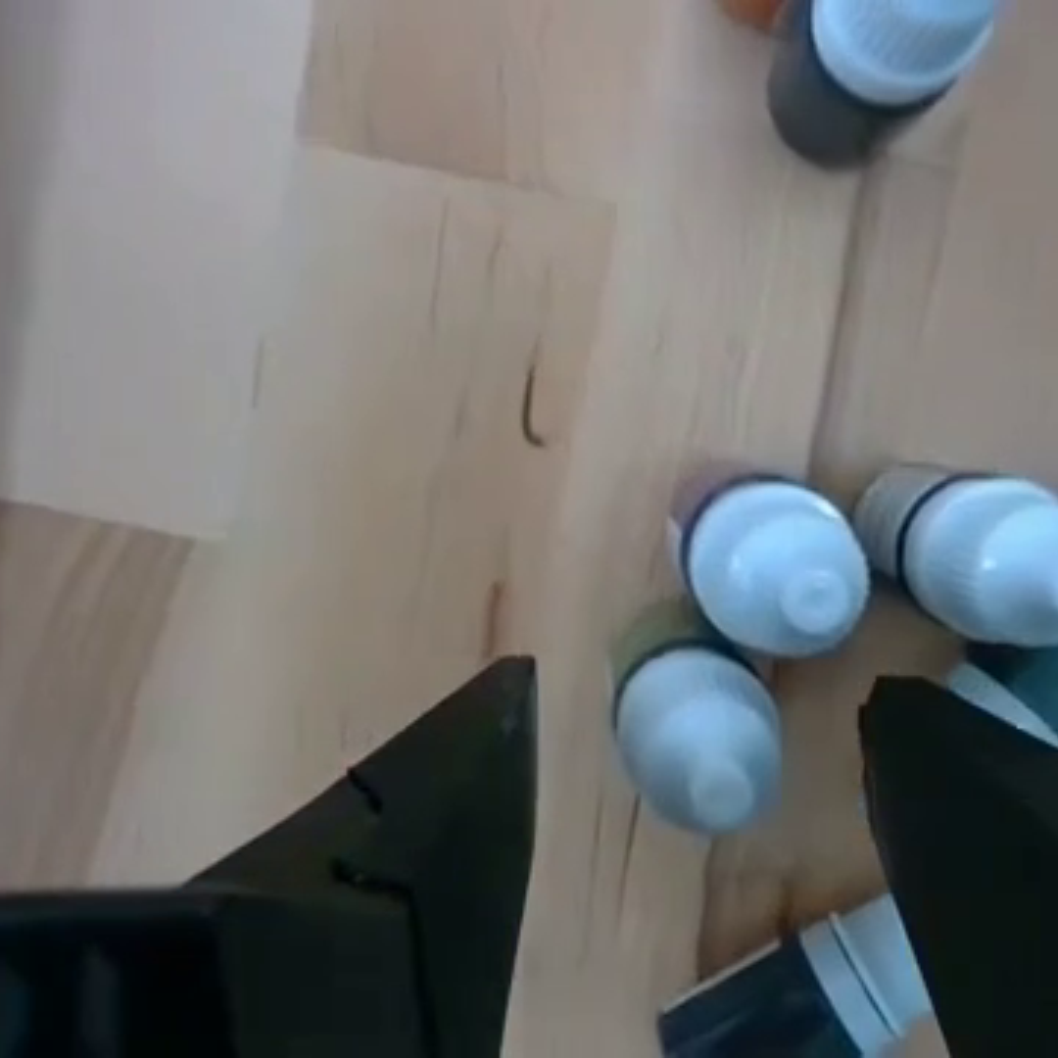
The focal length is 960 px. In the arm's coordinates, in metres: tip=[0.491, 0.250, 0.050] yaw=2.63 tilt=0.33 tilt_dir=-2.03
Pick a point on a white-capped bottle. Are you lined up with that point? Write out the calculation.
White-capped bottle: pixel (991, 553)
Going straight down, the gripper lands at: (713, 704)
Offset right in the picture: about 0.026 m
Offset up in the picture: about 0.018 m
Picture right, in the arm's axes = (cos(yaw), sin(yaw)) = (cos(2.63), sin(2.63)) = (-0.872, 0.490)
Picture up, in the arm's axes = (-sin(yaw), cos(yaw)) = (-0.490, -0.872)
Move = offset right * picture right + offset up * picture up = 0.026 * (-0.872, 0.490) + 0.018 * (-0.490, -0.872) = (-0.031, -0.003) m
Goal = tip + move = (0.491, 0.250) + (-0.031, -0.003) = (0.460, 0.247) m
Distance to move = sqrt((-0.031)^2 + (-0.003)^2) = 0.031 m
Lined up (within 0.02 m)? 0.031 >= 0.02, so no
